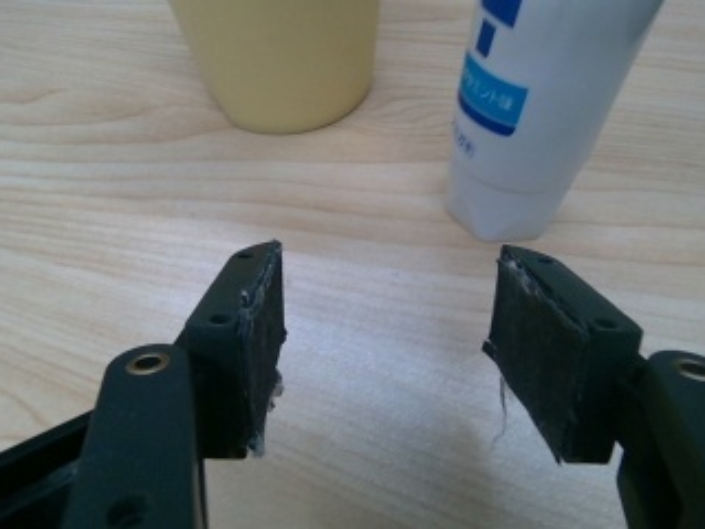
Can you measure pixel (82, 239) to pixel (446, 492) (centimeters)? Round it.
14 cm.
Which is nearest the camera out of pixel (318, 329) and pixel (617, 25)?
Pixel (617, 25).
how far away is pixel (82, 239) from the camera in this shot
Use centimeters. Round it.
16 cm.
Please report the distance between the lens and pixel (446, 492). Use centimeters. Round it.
11 cm.
